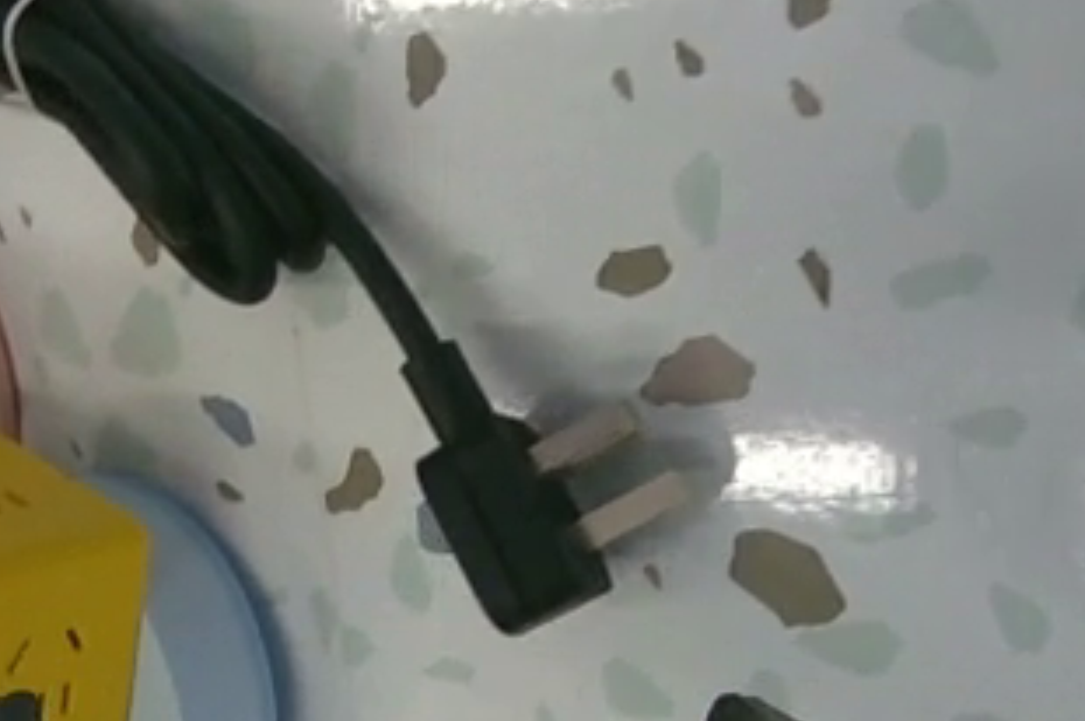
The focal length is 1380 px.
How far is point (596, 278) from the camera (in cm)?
23.7
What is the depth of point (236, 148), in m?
0.24
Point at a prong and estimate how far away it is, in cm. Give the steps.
Pixel: (610, 425)
Endpoints: (536, 465), (636, 415)
Span in pixels = √((636 - 536)² + (465 - 415)²) = 112 px
True span ≈ 1.9 cm
Depth = focal length · true span / span in pixels = 1380 · 1.9 / 112 = 23.4 cm
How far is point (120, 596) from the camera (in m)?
0.29
